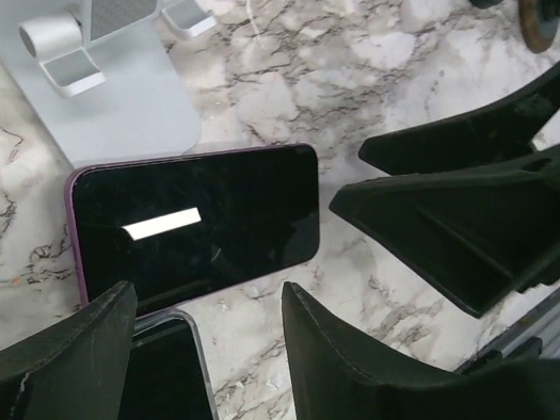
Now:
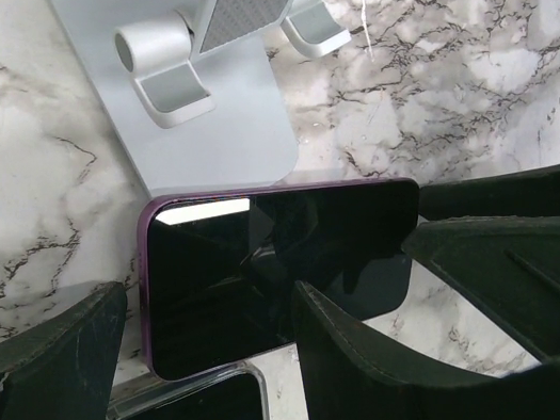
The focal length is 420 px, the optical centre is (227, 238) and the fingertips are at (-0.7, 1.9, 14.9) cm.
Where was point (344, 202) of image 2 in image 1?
[247, 165]
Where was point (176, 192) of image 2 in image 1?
[94, 163]
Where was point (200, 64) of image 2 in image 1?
[98, 53]
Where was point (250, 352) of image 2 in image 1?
[178, 299]
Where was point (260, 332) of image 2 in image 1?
[185, 281]
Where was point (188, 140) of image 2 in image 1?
[102, 120]
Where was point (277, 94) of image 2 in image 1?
[176, 78]
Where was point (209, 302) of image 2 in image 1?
[135, 256]
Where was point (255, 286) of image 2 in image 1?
[176, 240]
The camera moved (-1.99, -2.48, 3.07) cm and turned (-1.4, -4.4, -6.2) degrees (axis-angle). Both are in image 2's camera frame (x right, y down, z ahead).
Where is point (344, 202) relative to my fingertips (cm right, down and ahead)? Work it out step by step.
Same point in image 1: (247, 165)
Lens distortion: small
With the camera's turn undone = (247, 165) rotated by (1.4, 4.4, 6.2) degrees = (288, 158)
Shift in x = 288 − 344 = -56 px
Pixels from centre = 288 − 227 = 61 px
Depth = (focal length × move right − pixels from centre × move ahead) ÷ shift = (420 × (-1.99) − 61 × 3.07) ÷ (-56) = (-835.8 − 187.27) ÷ (-56) = -1023.07 ÷ (-56) = 18.3 cm
Right of the camera = (x − centre x) × depth ÷ focal length = (344 − 227) × 18.3 ÷ 420 = 5.1 cm
Down from the camera = (y − centre y) × depth ÷ focal length = (202 − 238) × 18.3 ÷ 420 = -1.6 cm
From the fingertips = (right, down, depth) − fingertips = (5.1, -1.6, 18.3) − (-0.7, 1.9, 14.9) = (5.8, -3.5, 3.4) cm
Between the fingers? no
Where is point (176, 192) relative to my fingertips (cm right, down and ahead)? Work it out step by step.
Same point in image 1: (94, 163)
Lens distortion: small
With the camera's turn undone = (94, 163) rotated by (1.4, 4.4, 6.2) degrees = (137, 142)
Shift in y = 142 − 192 = -50 px
Pixels from centre = 142 − 238 = -96 px
Depth = (focal length × move down − pixels from centre × move ahead) ÷ shift = (420 × (-2.48) − (-96) × 3.07) ÷ (-50) = (-1041.6 − (-294.72)) ÷ (-50) = -746.88 ÷ (-50) = 14.9 cm
Right of the camera = (x − centre x) × depth ÷ focal length = (176 − 227) × 14.9 ÷ 420 = -1.8 cm
Down from the camera = (y − centre y) × depth ÷ focal length = (192 − 238) × 14.9 ÷ 420 = -1.6 cm
From the fingertips = (right, down, depth) − fingertips = (-1.8, -1.6, 14.9) − (-0.7, 1.9, 14.9) = (-1.1, -3.5, 0.0) cm
Between the fingers? no
